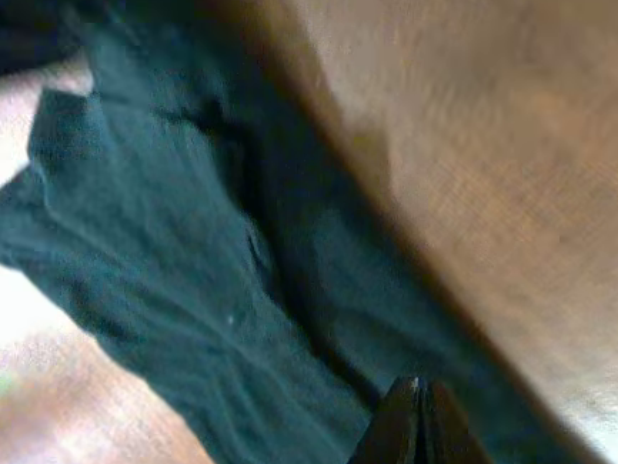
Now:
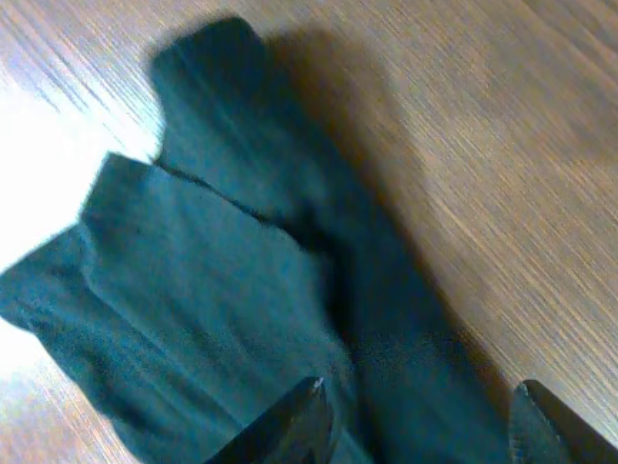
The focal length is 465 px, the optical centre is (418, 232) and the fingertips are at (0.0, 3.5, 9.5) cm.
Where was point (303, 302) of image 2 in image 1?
[220, 191]
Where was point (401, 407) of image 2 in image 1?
[317, 273]
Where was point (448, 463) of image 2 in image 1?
[364, 316]
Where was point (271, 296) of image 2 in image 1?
[196, 191]
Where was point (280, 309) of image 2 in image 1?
[204, 201]
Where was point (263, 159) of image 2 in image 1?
[165, 63]
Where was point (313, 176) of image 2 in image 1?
[212, 71]
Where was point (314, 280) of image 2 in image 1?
[226, 168]
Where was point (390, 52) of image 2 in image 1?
out of view
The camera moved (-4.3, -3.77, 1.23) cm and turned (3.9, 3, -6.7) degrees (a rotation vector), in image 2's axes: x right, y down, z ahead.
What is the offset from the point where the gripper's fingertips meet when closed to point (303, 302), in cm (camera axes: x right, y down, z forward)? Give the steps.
In image 1: (220, 191)
Lens distortion: small
Corrected for the turn = (220, 191) rotated by (-3.9, -3, 6.7) degrees = (196, 197)
Parallax in x = 196 - 303 = -107 px
Pixels from centre = 196 - 418 = -222 px
Depth = (focal length * move right - pixels from centre * move ahead) / parallax = (465 * (-4.3) - (-222) * 1.23) / (-107) = (-1999.5 - (-273.06)) / (-107) = -1726.44 / (-107) = 16.1 cm
Right of the camera = (x - centre x) * depth / focal length = (303 - 418) * 16.1 / 465 = -4.0 cm
Down from the camera = (y - centre y) * depth / focal length = (302 - 232) * 16.1 / 465 = 2.4 cm
Offset = (right, down, depth) - fingertips = (-4.0, 2.4, 16.1) - (0.0, 3.5, 9.5) = (-4.0, -1.1, 6.6) cm
Would closing now pinch that exact spot? no
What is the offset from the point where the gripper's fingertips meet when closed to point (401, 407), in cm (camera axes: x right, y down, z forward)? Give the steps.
In image 1: (317, 273)
Lens distortion: small
Corrected for the turn = (317, 273) rotated by (-3.9, -3, 6.7) degrees = (284, 292)
Parallax in x = 284 - 401 = -117 px
Pixels from centre = 284 - 418 = -134 px
Depth = (focal length * move right - pixels from centre * move ahead) / parallax = (465 * (-4.3) - (-134) * 1.23) / (-117) = (-1999.5 - (-164.82)) / (-117) = -1834.68 / (-117) = 15.7 cm
Right of the camera = (x - centre x) * depth / focal length = (401 - 418) * 15.7 / 465 = -0.6 cm
Down from the camera = (y - centre y) * depth / focal length = (407 - 232) * 15.7 / 465 = 5.9 cm
Offset = (right, down, depth) - fingertips = (-0.6, 5.9, 15.7) - (0.0, 3.5, 9.5) = (-0.6, 2.4, 6.2) cm
Would closing now pinch that exact spot? no
